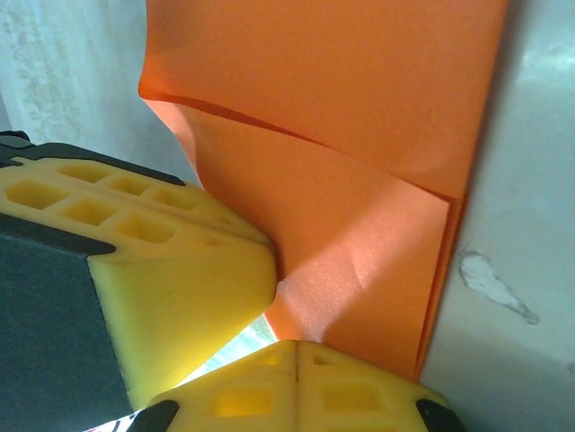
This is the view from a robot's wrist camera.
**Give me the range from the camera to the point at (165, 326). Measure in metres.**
It's about 0.072 metres away.

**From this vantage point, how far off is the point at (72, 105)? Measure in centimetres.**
It's about 21.0 centimetres away.

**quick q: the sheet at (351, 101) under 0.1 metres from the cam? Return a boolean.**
true

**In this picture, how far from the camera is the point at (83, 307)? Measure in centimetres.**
It's about 6.6 centimetres away.

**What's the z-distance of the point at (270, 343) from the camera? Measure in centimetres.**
Roughly 10.9 centimetres from the viewpoint.

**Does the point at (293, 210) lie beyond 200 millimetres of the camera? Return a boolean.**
false

